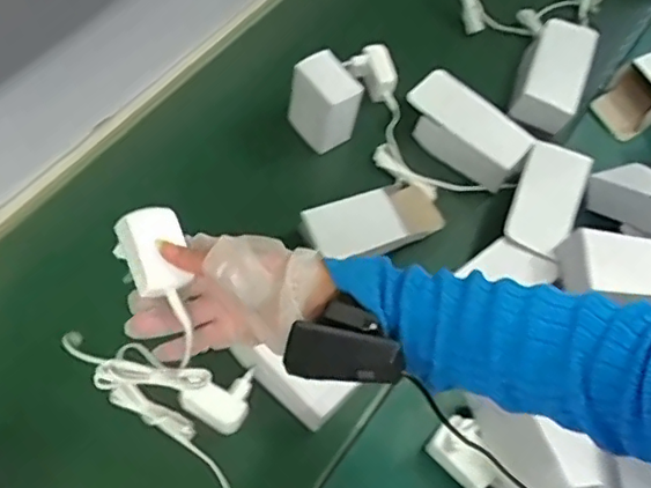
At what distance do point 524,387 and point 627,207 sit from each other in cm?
38.7

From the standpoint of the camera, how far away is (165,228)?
0.47 meters

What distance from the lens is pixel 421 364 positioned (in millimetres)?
434

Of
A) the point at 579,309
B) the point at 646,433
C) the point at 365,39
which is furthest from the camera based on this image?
the point at 365,39

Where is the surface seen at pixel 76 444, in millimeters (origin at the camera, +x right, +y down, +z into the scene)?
(-271, 219, 727)

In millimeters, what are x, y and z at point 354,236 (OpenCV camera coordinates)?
(29, -8, 681)

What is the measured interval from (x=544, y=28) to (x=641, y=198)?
0.31m

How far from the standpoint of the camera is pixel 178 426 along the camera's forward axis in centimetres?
60.2

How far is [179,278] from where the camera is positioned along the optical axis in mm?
470

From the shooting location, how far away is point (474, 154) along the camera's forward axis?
2.508ft

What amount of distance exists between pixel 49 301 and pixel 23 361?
0.231 feet

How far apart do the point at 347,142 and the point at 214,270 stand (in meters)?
0.38

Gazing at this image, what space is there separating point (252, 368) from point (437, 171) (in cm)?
32.7

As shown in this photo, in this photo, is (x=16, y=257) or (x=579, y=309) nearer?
(x=579, y=309)

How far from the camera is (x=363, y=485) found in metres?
0.62

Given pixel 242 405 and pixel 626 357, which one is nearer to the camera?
pixel 626 357

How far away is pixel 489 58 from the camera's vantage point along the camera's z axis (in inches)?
36.53

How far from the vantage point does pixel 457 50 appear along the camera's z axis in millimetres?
939

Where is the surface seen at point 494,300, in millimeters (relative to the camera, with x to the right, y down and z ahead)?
(103, 34, 419)

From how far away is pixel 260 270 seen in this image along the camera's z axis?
17.42 inches

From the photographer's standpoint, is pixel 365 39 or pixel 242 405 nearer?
pixel 242 405

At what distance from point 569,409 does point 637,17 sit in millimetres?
812

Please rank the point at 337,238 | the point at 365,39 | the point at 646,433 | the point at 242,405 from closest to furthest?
the point at 646,433
the point at 242,405
the point at 337,238
the point at 365,39
